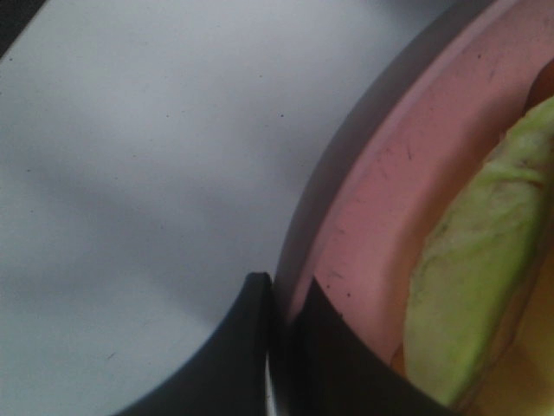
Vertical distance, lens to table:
0.231 m
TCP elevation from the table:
0.139 m
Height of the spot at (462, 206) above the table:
0.144 m
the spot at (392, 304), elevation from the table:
0.140 m
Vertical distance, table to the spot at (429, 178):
0.139 m
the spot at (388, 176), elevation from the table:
0.140 m
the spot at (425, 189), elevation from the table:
0.139 m
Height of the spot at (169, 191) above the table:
0.000 m
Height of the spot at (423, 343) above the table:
0.153 m
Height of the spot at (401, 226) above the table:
0.140 m
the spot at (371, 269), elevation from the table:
0.140 m
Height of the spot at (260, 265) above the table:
0.000 m
